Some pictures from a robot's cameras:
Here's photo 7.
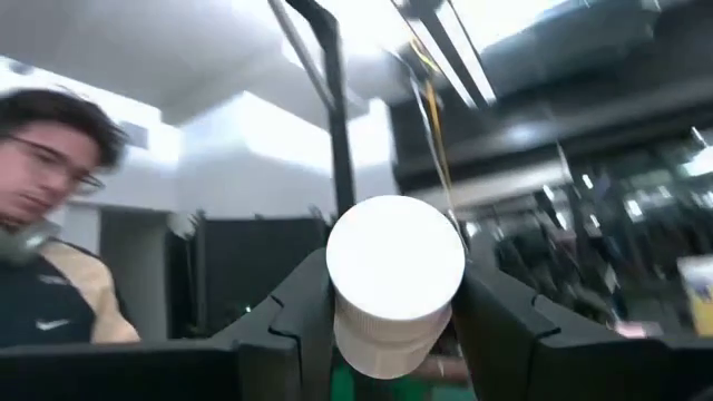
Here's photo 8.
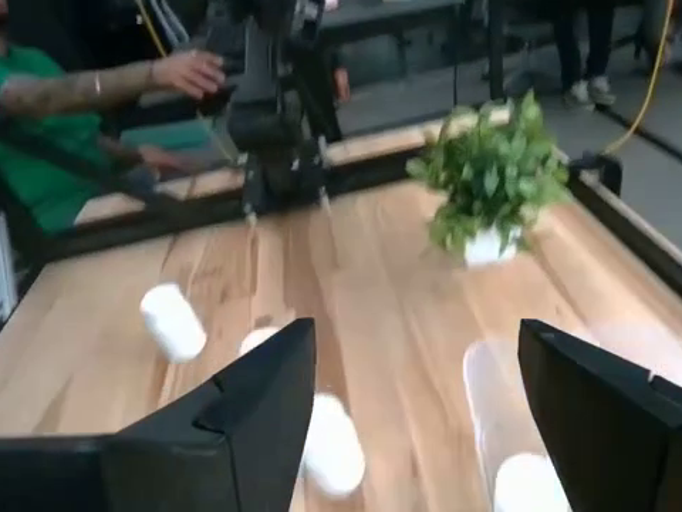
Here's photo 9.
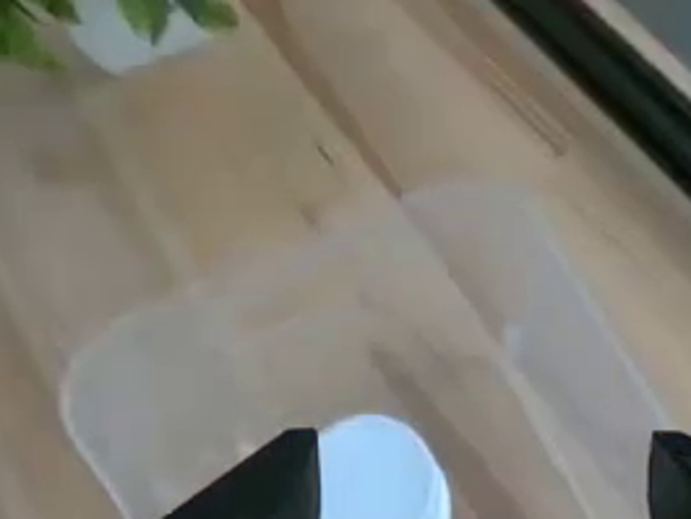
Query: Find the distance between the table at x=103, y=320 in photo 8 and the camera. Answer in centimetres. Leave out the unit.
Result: 57
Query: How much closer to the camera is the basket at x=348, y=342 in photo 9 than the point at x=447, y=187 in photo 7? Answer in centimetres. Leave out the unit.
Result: 393
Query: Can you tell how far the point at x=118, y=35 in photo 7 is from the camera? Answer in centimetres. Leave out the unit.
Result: 283
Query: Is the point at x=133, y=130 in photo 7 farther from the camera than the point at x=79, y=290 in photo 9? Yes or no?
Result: yes
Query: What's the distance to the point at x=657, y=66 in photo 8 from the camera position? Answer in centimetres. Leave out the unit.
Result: 269
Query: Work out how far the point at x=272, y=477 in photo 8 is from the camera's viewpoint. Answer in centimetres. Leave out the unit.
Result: 8
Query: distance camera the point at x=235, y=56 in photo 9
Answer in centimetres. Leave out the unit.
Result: 40
